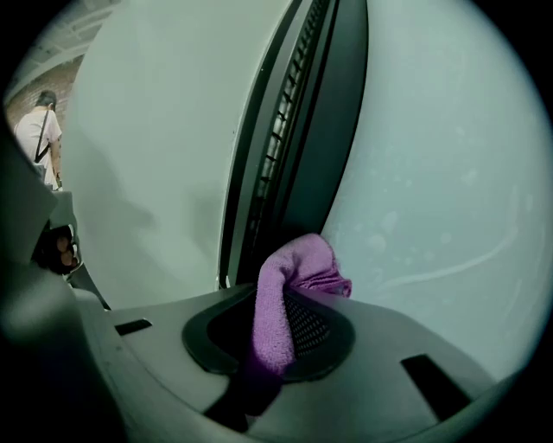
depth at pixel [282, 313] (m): 0.085
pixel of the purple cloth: [274, 317]
